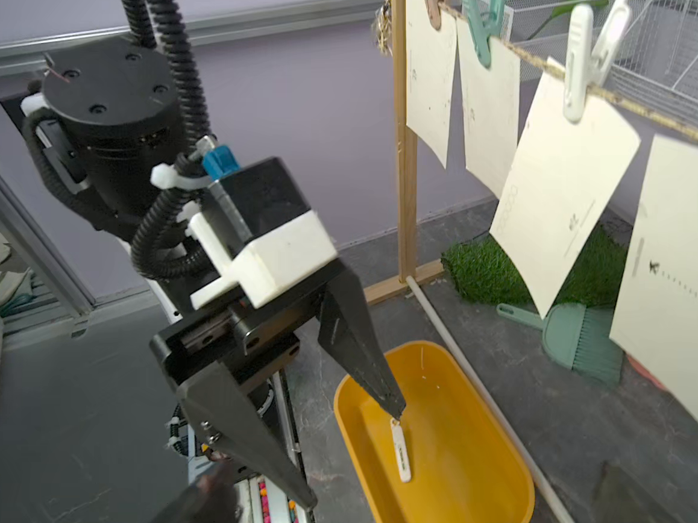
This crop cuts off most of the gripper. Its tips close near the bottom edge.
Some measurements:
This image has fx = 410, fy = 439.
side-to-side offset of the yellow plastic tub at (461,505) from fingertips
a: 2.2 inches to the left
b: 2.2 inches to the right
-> b
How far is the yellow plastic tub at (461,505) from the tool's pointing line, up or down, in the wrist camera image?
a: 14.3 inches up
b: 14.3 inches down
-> b
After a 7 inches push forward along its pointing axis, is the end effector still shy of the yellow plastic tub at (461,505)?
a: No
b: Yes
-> b
